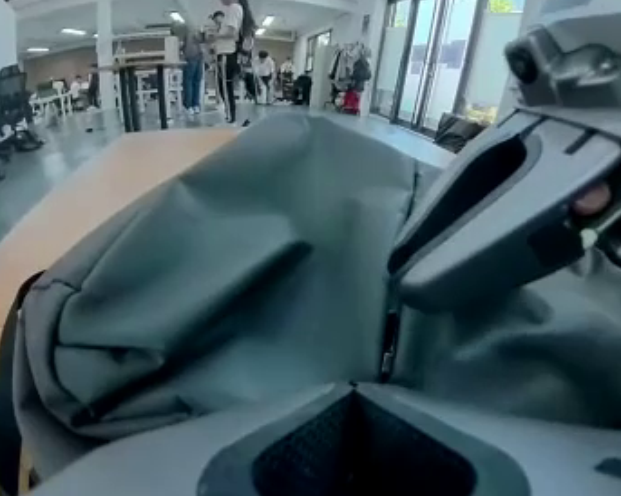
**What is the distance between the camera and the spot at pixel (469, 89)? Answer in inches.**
roughly 124.6 in

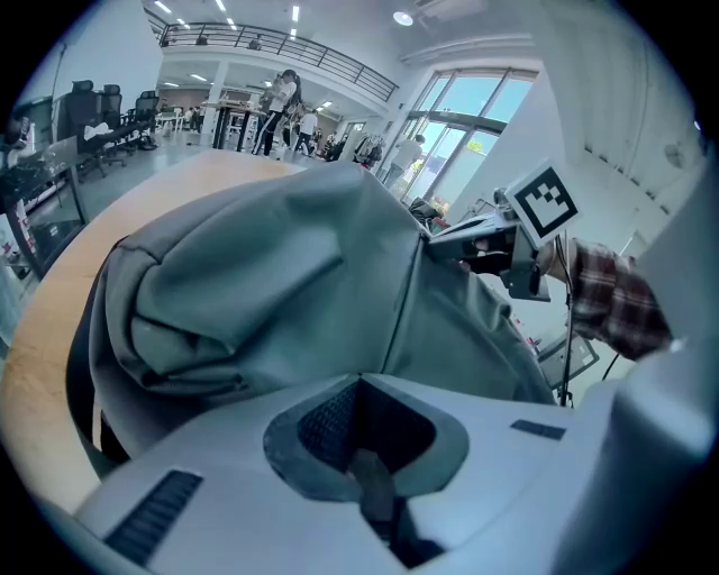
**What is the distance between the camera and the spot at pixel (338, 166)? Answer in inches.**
roughly 5.2 in

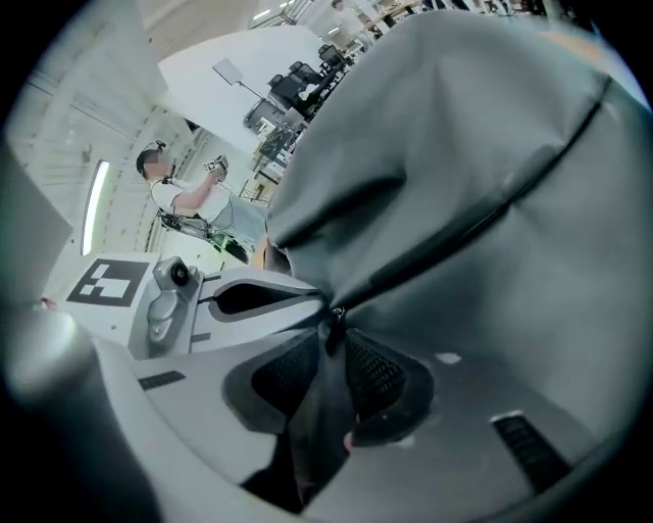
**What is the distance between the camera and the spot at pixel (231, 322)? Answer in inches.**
roughly 3.7 in

